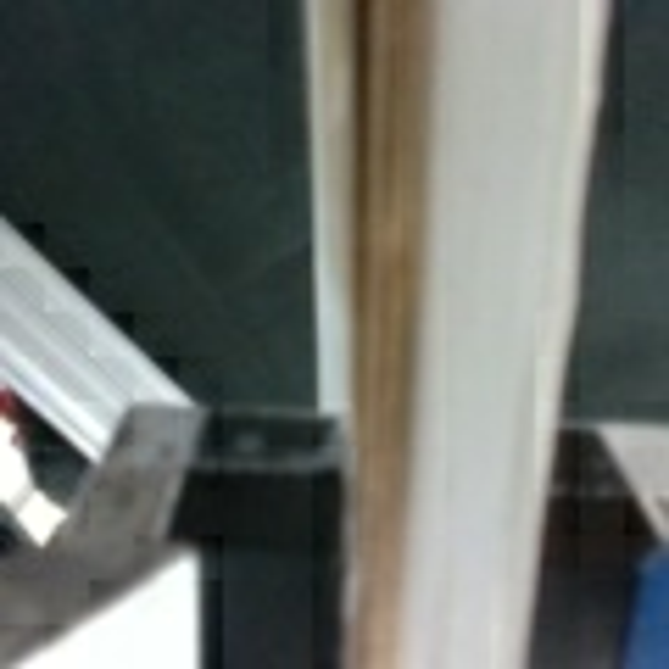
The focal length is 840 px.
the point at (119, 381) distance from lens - 43 centimetres
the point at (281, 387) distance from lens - 66 centimetres
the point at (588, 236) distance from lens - 51 centimetres
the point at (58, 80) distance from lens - 56 centimetres
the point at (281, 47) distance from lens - 49 centimetres
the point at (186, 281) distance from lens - 63 centimetres
